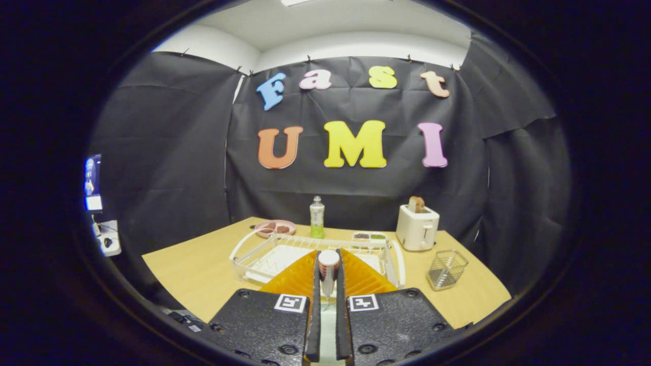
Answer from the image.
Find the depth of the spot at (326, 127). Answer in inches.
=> It's 35.2 inches away.
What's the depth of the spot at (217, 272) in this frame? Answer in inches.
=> Looks like 12.6 inches.
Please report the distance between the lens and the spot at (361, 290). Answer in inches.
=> I'd estimate 2.9 inches.
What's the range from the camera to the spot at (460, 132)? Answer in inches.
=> Roughly 29.0 inches.
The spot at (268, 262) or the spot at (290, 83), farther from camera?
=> It would be the spot at (290, 83).
